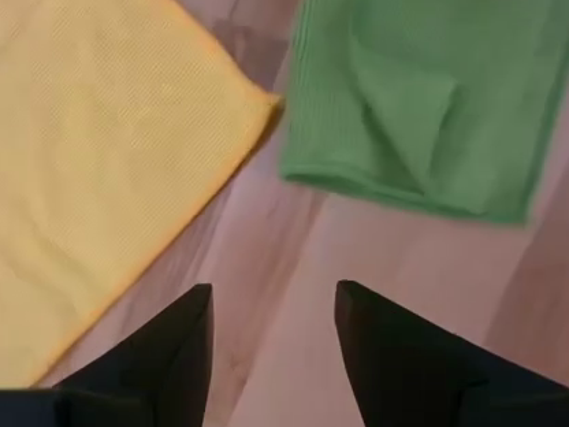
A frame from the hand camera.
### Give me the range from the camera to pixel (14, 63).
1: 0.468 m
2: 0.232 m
2

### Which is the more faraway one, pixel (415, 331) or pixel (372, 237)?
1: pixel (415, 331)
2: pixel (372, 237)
2

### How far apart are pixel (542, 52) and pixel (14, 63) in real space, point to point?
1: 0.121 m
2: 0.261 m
2

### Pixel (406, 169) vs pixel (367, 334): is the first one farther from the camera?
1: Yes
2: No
1

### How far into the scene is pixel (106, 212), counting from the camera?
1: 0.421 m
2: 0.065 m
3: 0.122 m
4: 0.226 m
4

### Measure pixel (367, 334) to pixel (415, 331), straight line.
0.011 m

